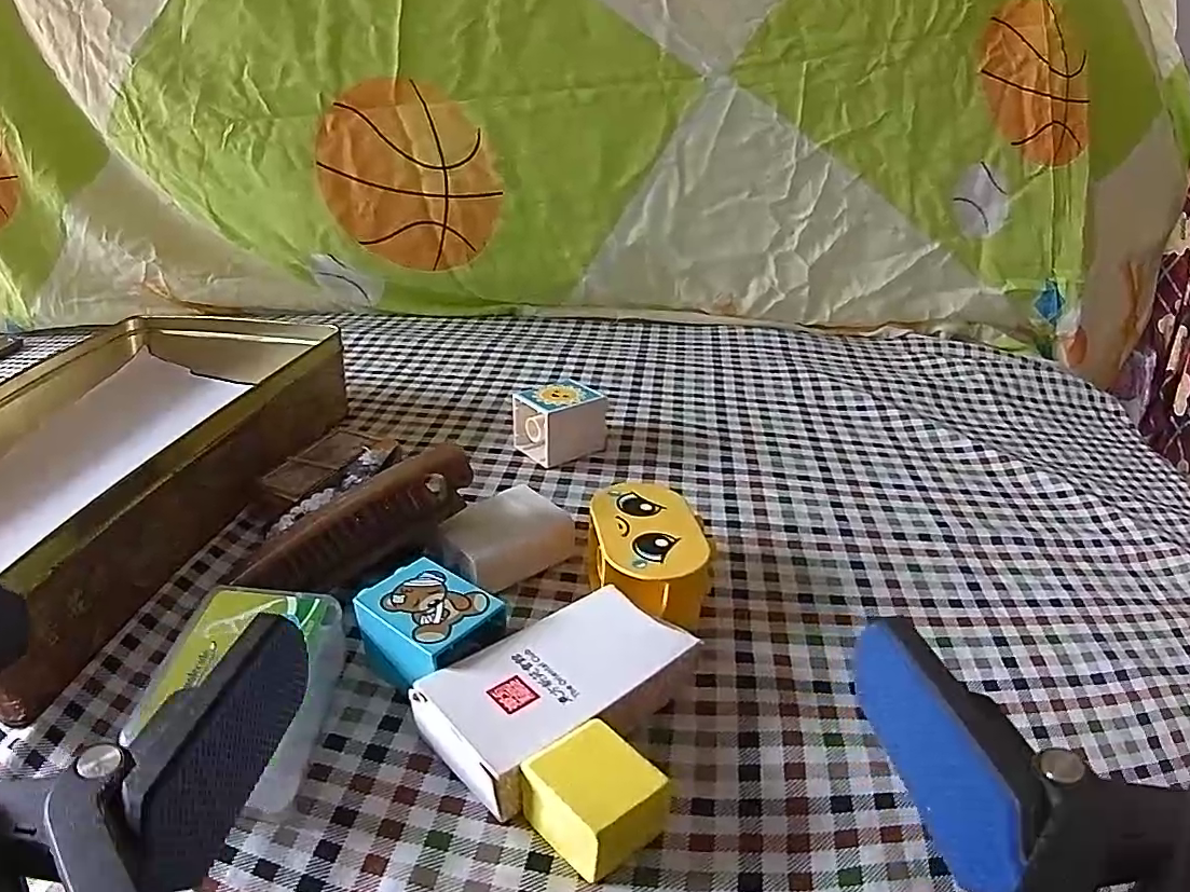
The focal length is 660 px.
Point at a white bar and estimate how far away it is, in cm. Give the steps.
Location: (514, 534)
Edges: (487, 498), (528, 578)
Size in pixels = √((528 − 487)² + (578 − 498)²) = 90 px
Physical size ≈ 3.6 cm
Distance = focal length × physical size ÷ size in pixels = 660 × 3.6 ÷ 90 = 26.4 cm
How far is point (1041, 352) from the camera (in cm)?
51.8
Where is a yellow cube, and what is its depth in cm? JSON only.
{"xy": [595, 798], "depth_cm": 13.7}
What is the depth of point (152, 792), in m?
0.057
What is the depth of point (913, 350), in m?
0.498
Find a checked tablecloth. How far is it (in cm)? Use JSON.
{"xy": [897, 507], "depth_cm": 30.6}
